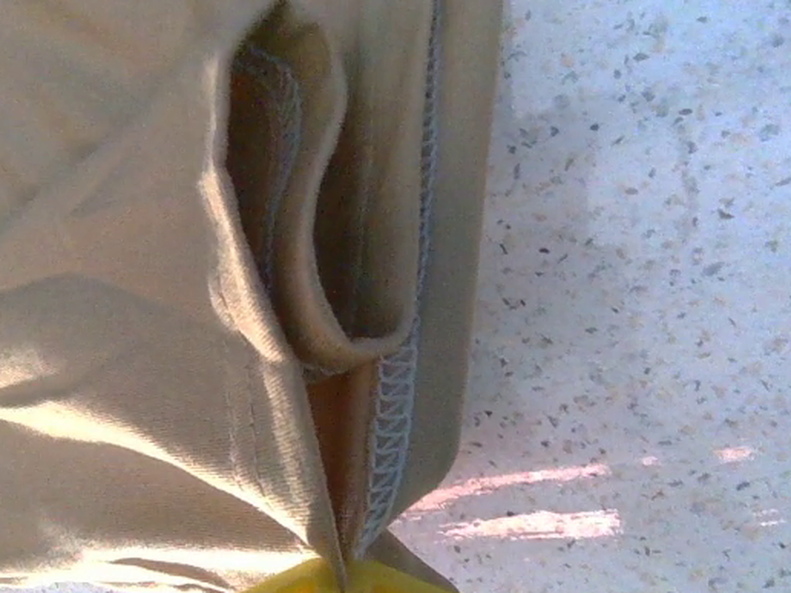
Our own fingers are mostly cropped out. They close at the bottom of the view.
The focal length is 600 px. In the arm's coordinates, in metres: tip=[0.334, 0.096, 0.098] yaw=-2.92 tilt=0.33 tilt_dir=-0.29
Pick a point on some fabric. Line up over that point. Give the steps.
Fabric: pixel (143, 261)
Spot straight below the gripper: (382, 503)
Error right in the image ≈ -0.071 m
Error up in the image ≈ 0.042 m
Image right, in the arm's axes = (cos(yaw), sin(yaw)) = (cos(-2.92), sin(-2.92)) = (-0.976, -0.220)
Image up, in the arm's axes = (-sin(yaw), cos(yaw)) = (0.220, -0.976)
Move = error right × image right + error up × image up = -0.071 × (-0.976, -0.220) + 0.042 × (0.220, -0.976) = (0.079, -0.025) m
New position = tip + move = (0.334, 0.096) + (0.079, -0.025) = (0.413, 0.071) m
Length of the move = √(0.079² + (-0.025)²) = 0.083 m
Lined up before moving (within 0.02 m)? 0.083 ≥ 0.02, so no
